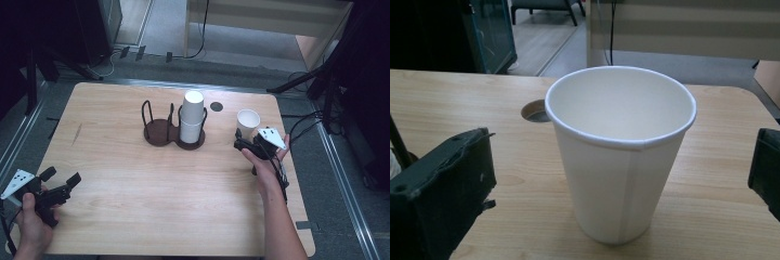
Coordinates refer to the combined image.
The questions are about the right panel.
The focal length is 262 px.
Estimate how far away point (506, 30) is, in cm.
190.4
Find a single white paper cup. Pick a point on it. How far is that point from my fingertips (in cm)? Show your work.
Where the fingertips would meet: pixel (620, 137), depth ~ 11.2 cm
Single white paper cup: pixel (622, 152), depth ~ 10.6 cm
Ahead = object depth - fingertip depth = 10.6 - 11.2 = -0.6 cm
Right of the fingertips ~ 0.0 cm
Down from the fingertips ~ 0.6 cm
Total distance = sqrt(ahead**2 + right**2 + down**2) = sqrt((-0.6)**2 + 0.0**2 + 0.6**2) = 0.8 cm
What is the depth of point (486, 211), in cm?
18.0
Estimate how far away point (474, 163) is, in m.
0.076
